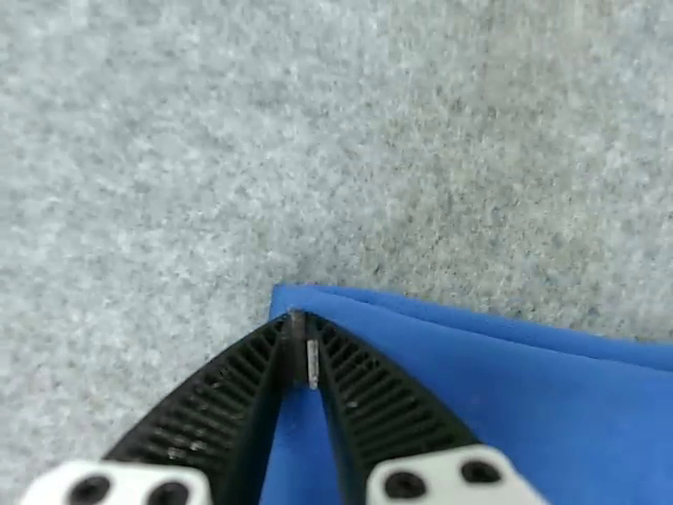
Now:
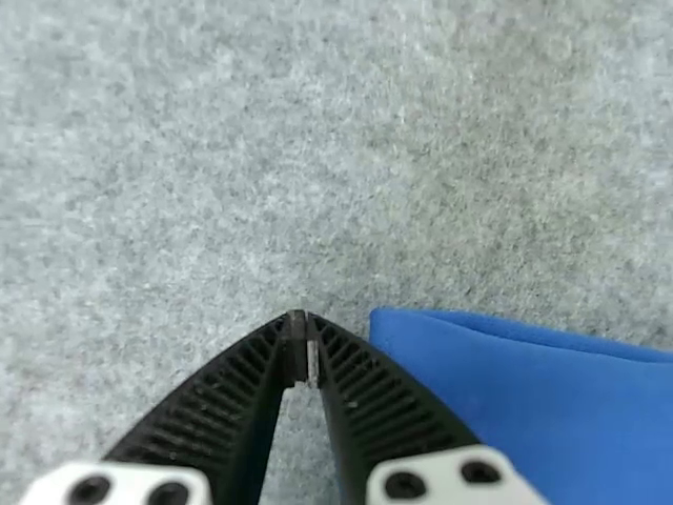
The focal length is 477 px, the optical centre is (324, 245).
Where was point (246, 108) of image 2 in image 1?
[108, 61]
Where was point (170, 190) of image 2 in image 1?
[20, 157]
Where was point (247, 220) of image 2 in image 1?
[114, 191]
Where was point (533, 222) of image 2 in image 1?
[448, 192]
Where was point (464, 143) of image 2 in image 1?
[367, 103]
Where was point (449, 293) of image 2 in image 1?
[355, 272]
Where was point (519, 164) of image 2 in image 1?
[431, 127]
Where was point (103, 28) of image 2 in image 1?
out of view
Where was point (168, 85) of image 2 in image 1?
[14, 35]
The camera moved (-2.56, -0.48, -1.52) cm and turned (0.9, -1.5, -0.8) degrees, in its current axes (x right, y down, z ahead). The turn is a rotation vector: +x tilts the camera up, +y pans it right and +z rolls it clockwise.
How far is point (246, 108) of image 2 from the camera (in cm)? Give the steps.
Match in image 1: (108, 61)
Lens distortion: small
Without the rotation = (108, 61) rotated by (-0.9, 1.5, 0.8) degrees = (127, 69)
Parallax in x = 127 - 246 = -119 px
Pixels from centre = 127 - 324 = -197 px
Depth = (focal length · move right - pixels from centre · move ahead) / parallax = (477 · (-2.56) - (-197) · (-1.52)) / (-119) = (-1221.12 - 299.44) / (-119) = -1520.56 / (-119) = 12.8 cm
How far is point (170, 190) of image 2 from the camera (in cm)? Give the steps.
Match in image 1: (20, 157)
Lens distortion: small
Without the rotation = (20, 157) rotated by (-0.9, 1.5, 0.8) degrees = (39, 162)
Parallax in x = 39 - 170 = -131 px
Pixels from centre = 39 - 324 = -285 px
Depth = (focal length · move right - pixels from centre · move ahead) / parallax = (477 · (-2.56) - (-285) · (-1.52)) / (-131) = (-1221.12 - 433.2) / (-131) = -1654.32 / (-131) = 12.6 cm
